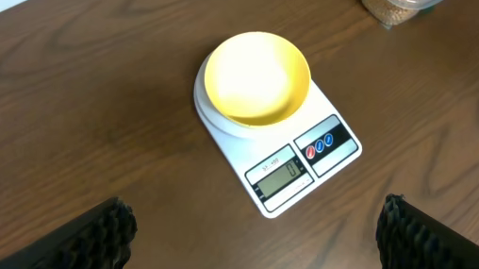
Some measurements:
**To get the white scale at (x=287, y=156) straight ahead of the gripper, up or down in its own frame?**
Down

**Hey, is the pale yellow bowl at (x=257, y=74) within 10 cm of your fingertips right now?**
No

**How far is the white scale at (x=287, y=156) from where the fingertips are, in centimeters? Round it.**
28 cm

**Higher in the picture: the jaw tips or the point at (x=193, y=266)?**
The jaw tips

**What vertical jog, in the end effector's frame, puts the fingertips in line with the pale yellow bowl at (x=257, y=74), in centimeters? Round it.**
6 cm down

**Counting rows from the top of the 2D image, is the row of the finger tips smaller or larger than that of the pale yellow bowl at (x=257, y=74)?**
Larger

